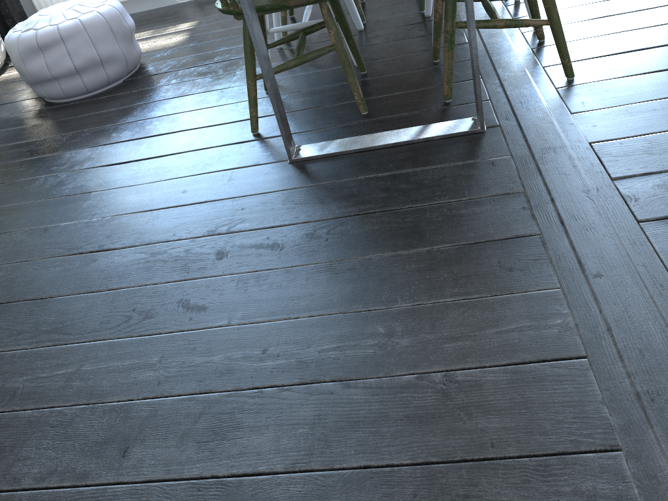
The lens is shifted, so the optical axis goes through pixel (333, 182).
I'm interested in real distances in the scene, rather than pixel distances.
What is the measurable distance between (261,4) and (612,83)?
112 cm

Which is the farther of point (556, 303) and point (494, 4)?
point (494, 4)

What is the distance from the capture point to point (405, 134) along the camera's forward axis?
5.88 ft

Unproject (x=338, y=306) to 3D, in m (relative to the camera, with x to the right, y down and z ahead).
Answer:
(0.01, 0.27, 1.26)

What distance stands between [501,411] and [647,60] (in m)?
1.40

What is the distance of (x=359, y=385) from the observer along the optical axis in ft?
3.54

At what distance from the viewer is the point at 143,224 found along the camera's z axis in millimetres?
1718

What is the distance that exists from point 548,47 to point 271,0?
3.41 feet

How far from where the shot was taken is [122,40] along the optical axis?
2815mm

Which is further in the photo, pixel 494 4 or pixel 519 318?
pixel 494 4

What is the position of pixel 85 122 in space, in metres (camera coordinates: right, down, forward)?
(-1.09, -0.26, 2.52)

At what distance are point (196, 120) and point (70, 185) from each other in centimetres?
52

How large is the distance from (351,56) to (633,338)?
5.26 feet

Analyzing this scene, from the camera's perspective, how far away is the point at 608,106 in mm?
1699

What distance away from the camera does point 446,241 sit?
1.36m

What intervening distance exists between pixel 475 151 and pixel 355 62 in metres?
0.87

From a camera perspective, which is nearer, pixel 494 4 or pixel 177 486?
pixel 177 486

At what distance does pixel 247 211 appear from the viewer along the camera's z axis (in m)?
1.66

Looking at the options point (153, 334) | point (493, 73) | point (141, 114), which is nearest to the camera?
point (153, 334)

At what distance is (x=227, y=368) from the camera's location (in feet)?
3.89

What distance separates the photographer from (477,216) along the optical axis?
4.63ft

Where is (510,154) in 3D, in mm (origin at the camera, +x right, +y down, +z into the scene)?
(491, -75, 1599)

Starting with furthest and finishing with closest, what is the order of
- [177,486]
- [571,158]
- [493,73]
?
[493,73] → [571,158] → [177,486]
